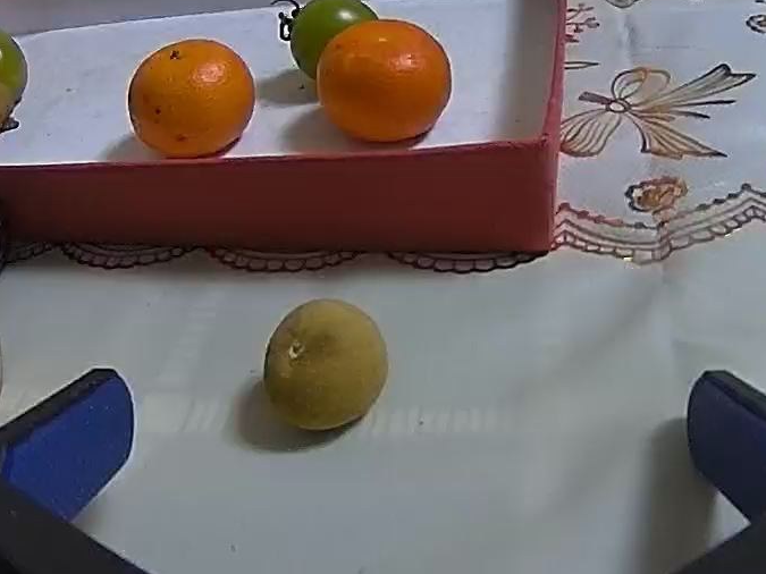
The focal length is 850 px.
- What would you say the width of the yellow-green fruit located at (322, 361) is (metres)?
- About 0.025 metres, judging by the image.
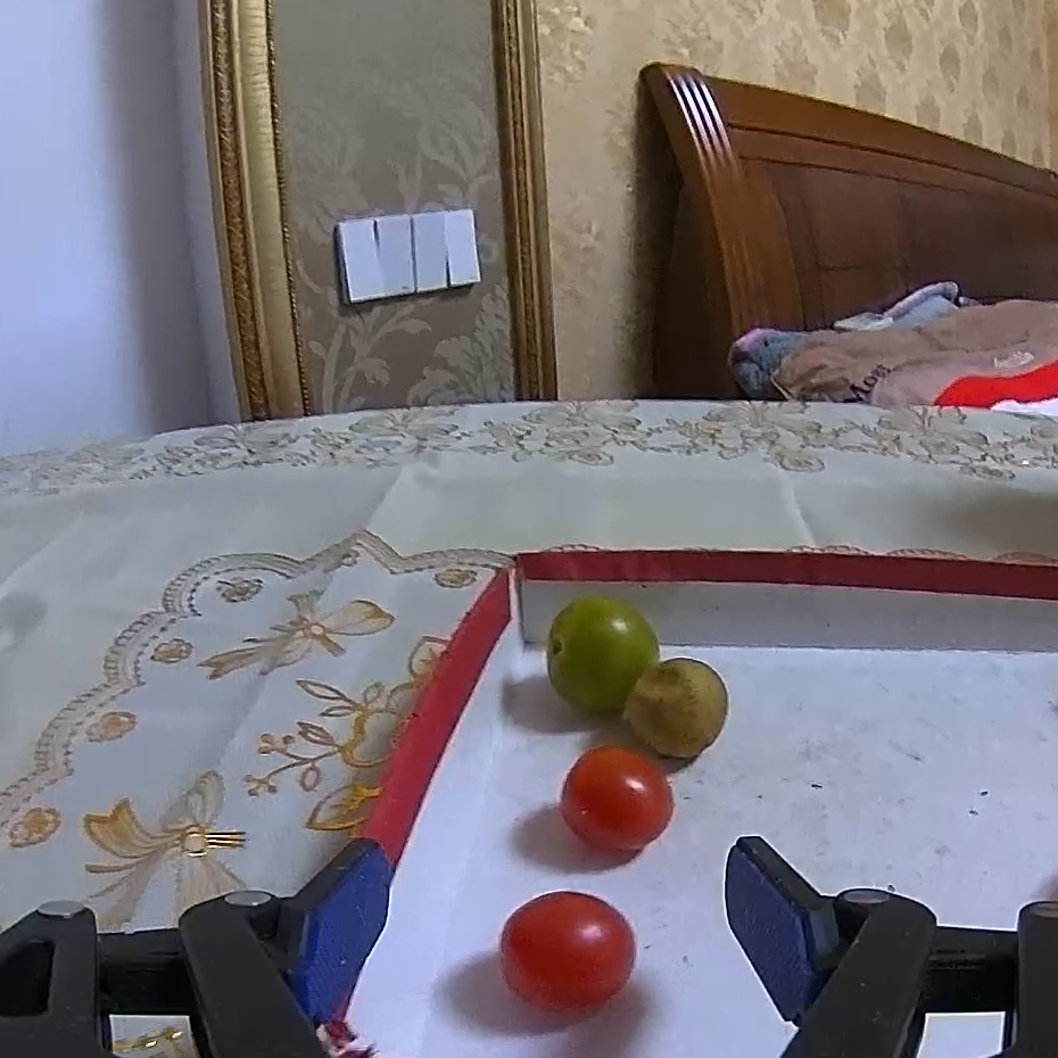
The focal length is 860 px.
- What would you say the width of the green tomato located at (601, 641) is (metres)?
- About 0.030 metres, judging by the image.
